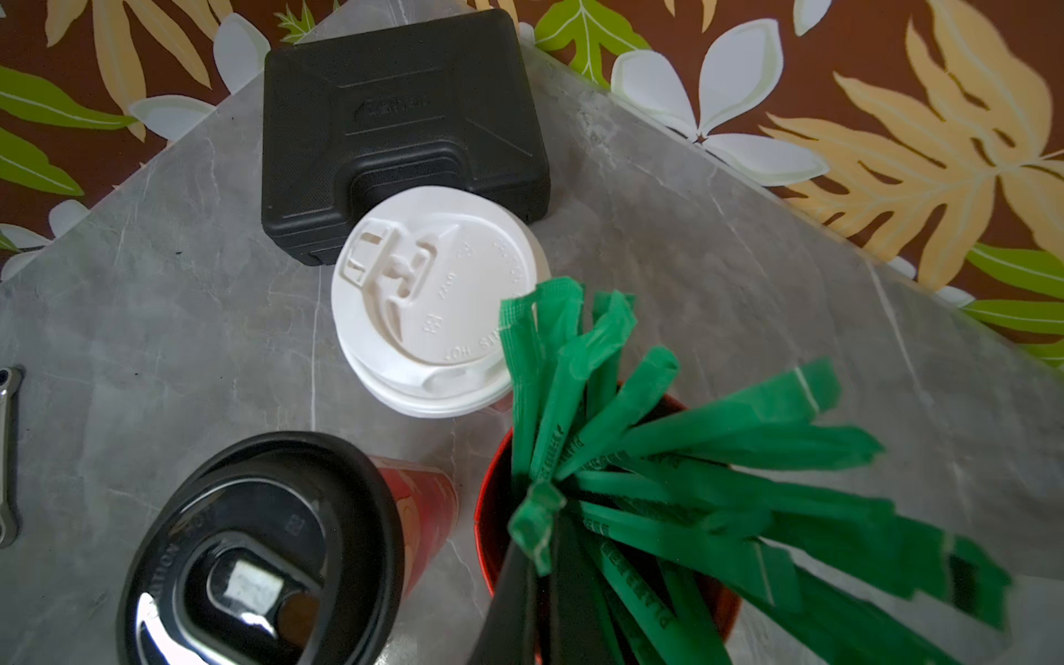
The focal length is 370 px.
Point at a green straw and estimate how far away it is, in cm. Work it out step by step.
Location: (535, 517)
Opposite edges: (510, 520), (553, 530)
Size in pixels = sqrt((553 - 510)^2 + (530 - 520)^2) = 44 px
Actual size ≈ 1.0 cm
Depth = focal length * actual size / size in pixels = 370 * 1.0 / 44 = 8.4 cm
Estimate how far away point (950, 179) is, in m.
0.282
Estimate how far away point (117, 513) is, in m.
0.291
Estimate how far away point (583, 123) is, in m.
0.385
